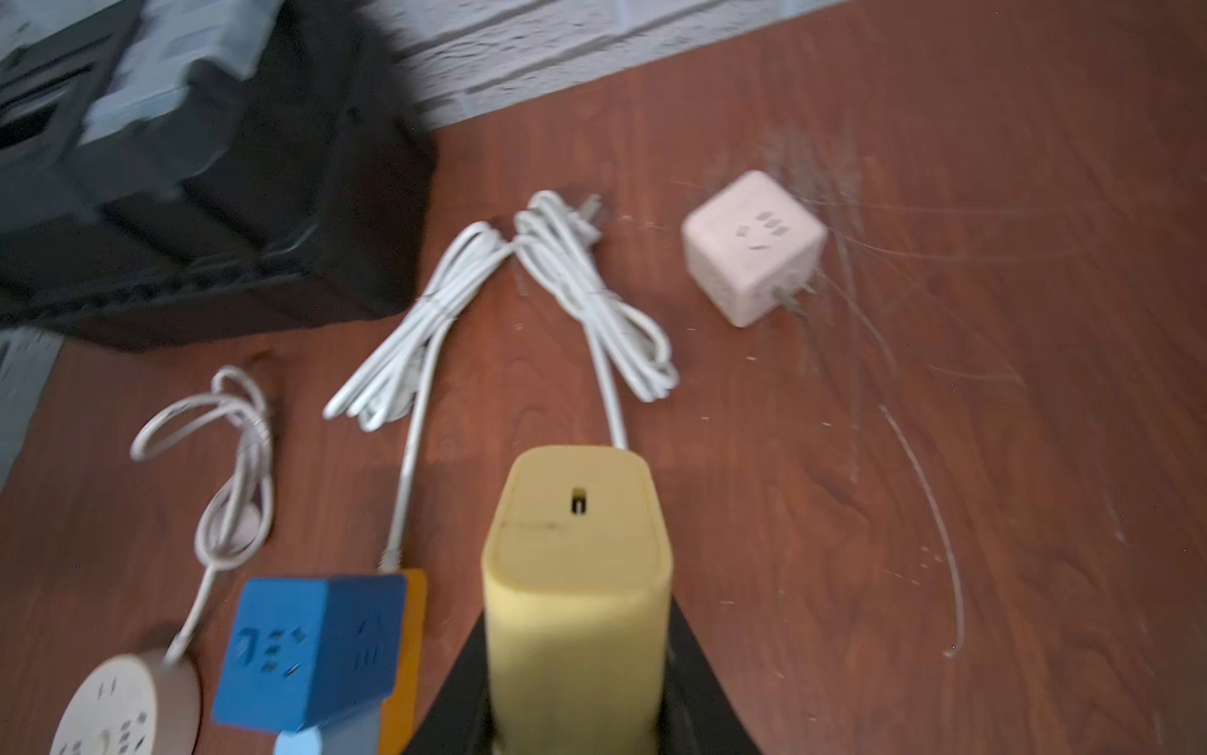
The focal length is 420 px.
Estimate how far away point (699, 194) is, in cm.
32.9
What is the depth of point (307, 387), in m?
0.37
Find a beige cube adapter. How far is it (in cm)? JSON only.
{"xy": [752, 246], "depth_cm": 24.2}
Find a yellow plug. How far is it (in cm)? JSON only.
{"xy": [579, 555], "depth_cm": 6.0}
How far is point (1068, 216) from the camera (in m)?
0.25
